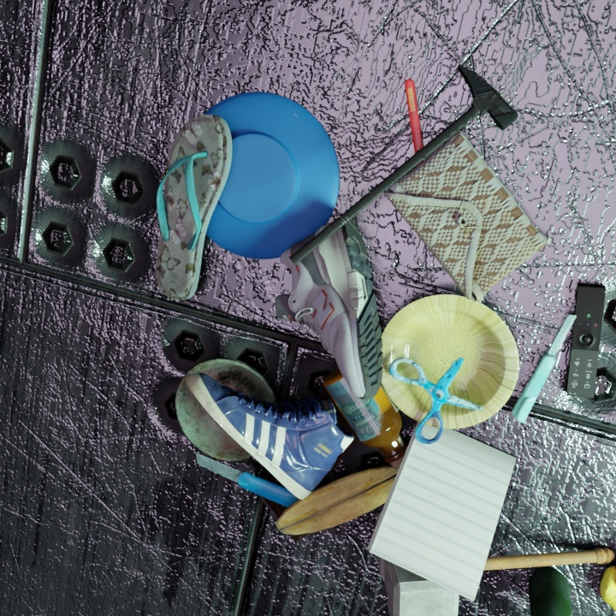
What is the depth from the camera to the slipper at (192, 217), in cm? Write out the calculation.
Edge pixels: (212, 114), (163, 293)
True size across the view ≈ 25.1 cm
Apparent size = sqrt((212 - 163)^2 + (293 - 114)^2) = 186 px
Focal length ≈ 790 px
Depth = focal length * true size / apparent size = 790 * 25.1 / 186 = 106.6 cm
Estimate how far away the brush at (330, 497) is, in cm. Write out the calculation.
Edge pixels: (276, 526), (395, 475)
True size across the view ≈ 18.2 cm
Apparent size = sqrt((395 - 276)^2 + (526 - 475)^2) = 129 px
Depth = focal length * true size / apparent size = 790 * 18.2 / 129 = 111.5 cm
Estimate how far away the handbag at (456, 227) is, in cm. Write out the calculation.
Edge pixels: (423, 162), (510, 271)
True size across the view ≈ 17.5 cm
Apparent size = sqrt((510 - 423)^2 + (271 - 162)^2) = 139 px
Depth = focal length * true size / apparent size = 790 * 17.5 / 139 = 99.5 cm
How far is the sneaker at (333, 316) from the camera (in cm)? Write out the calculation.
Edge pixels: (339, 227), (368, 399)
True size across the view ≈ 22.9 cm
Apparent size = sqrt((368 - 339)^2 + (399 - 227)^2) = 174 px
Depth = focal length * true size / apparent size = 790 * 22.9 / 174 = 104.0 cm
